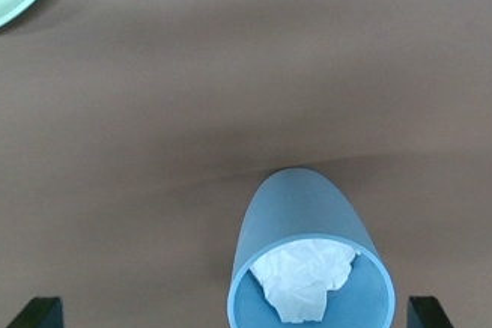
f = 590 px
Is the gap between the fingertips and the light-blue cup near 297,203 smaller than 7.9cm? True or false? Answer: False
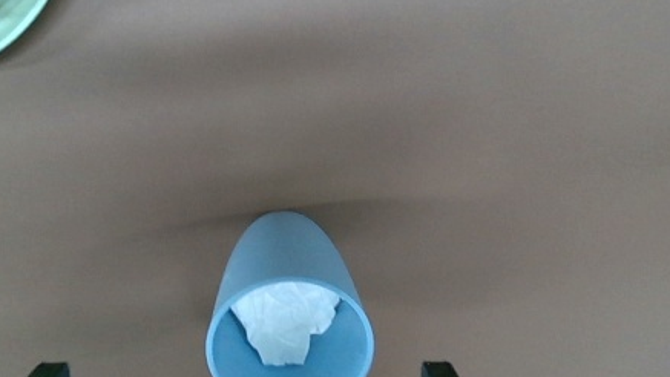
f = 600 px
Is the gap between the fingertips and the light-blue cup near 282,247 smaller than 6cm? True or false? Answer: False
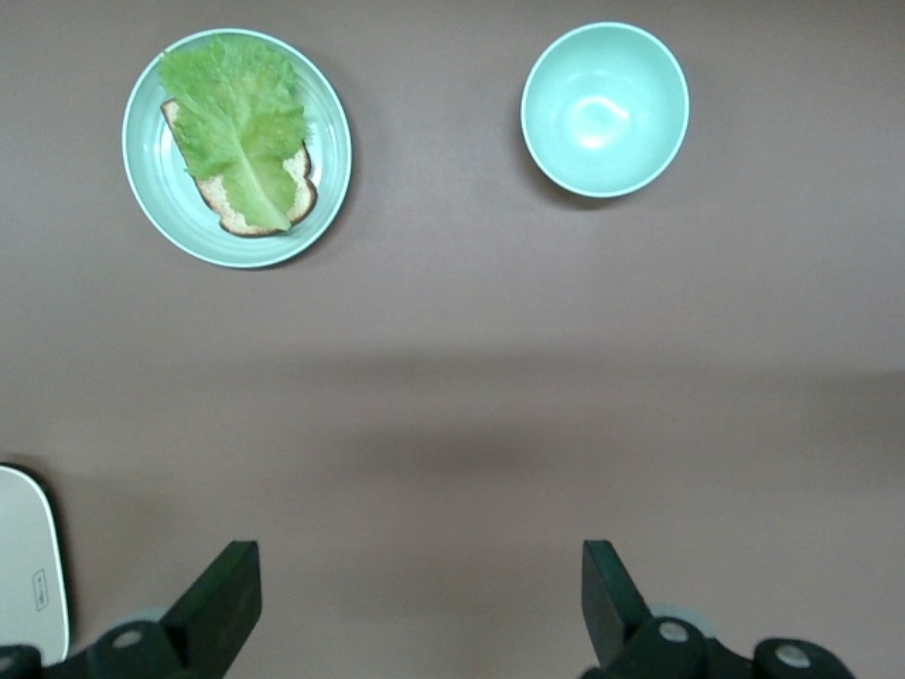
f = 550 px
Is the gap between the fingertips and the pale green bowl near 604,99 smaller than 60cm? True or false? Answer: True
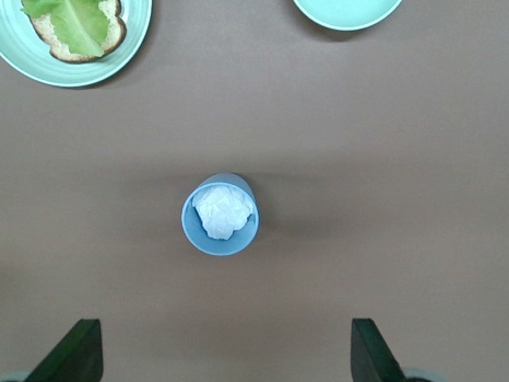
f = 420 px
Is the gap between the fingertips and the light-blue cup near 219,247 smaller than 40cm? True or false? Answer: True
